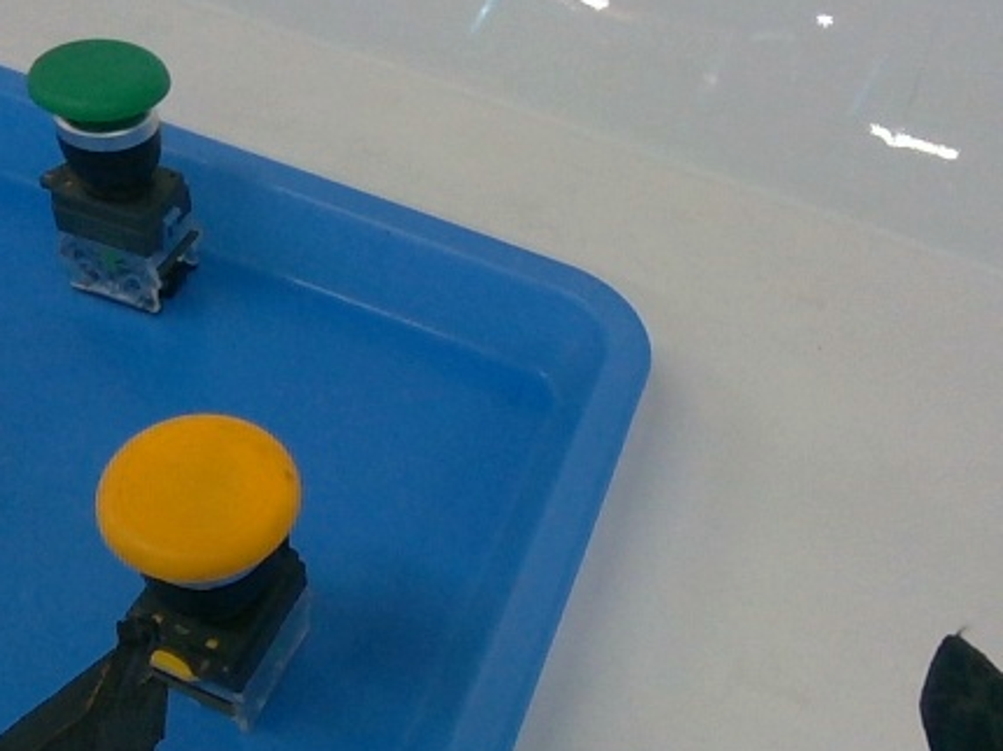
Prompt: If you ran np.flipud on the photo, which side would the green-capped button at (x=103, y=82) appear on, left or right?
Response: left

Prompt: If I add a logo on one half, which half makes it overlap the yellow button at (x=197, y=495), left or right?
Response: left

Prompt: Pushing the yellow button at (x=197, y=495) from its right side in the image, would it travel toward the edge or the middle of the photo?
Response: the edge

